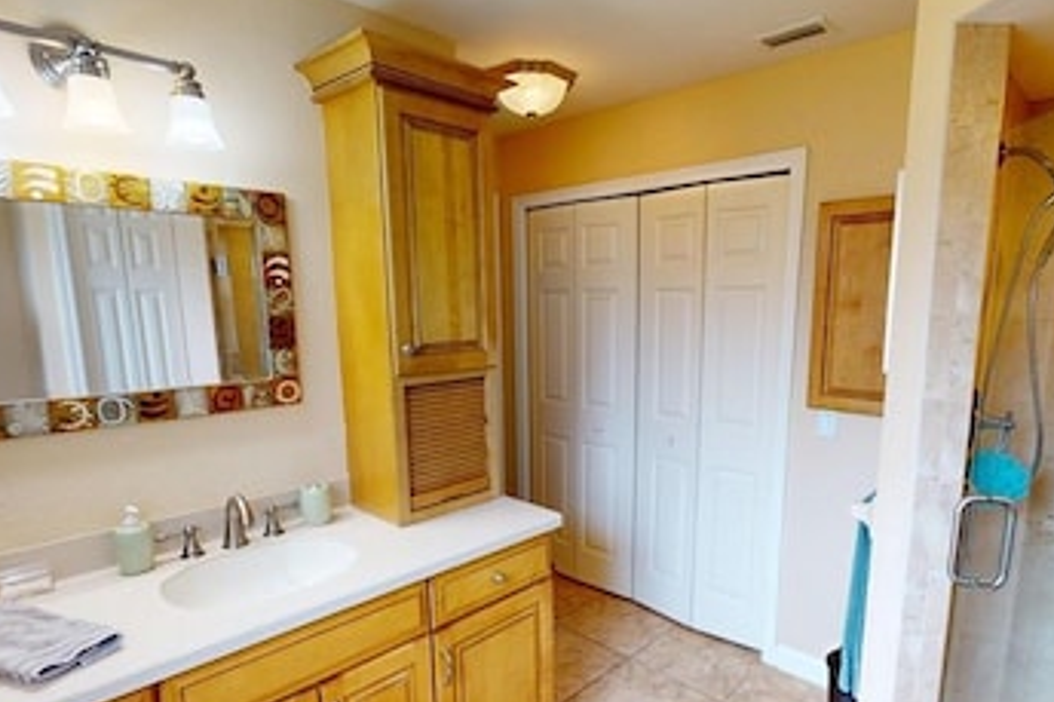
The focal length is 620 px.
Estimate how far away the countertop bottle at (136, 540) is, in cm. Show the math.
Edges: (131, 505), (135, 576)
Physical span ≈ 17.4 cm
Span in the image = sqrt((135 - 131)^2 + (576 - 505)^2) = 71 px
Depth = focal length * physical span / span in the image = 620 * 17.4 / 71 = 151.9 cm
